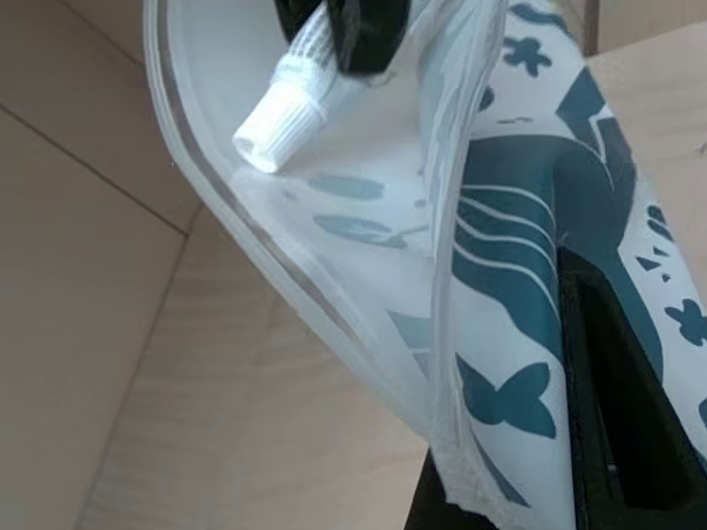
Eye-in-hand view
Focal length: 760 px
In this image, the depth of the spot at pixel [21, 338] is roughly 0.420 meters.
The z-distance from the camera to the spot at pixel [27, 406] is 0.416 meters.
The depth at the spot at pixel [242, 385] is 0.392 meters.
